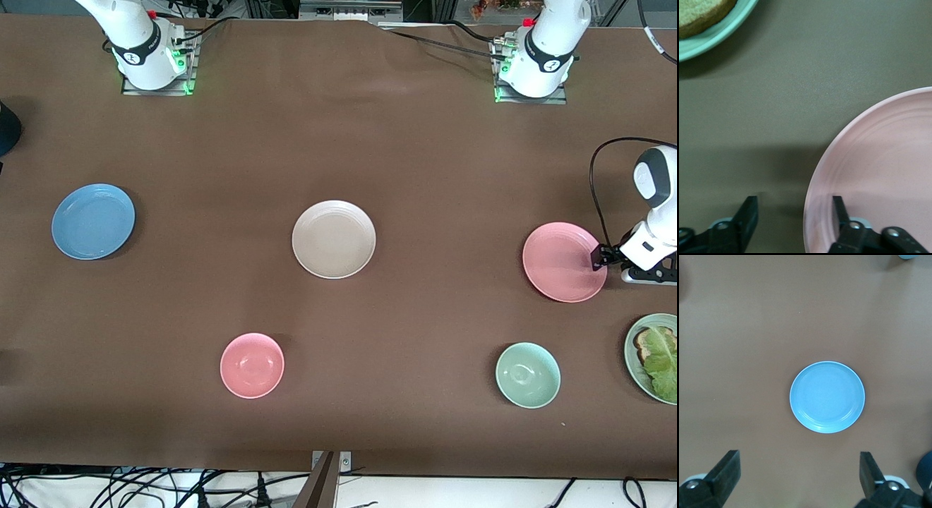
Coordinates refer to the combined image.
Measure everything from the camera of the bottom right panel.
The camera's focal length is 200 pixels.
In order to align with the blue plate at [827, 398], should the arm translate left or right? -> right
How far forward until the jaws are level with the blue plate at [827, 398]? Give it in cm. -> 39.5
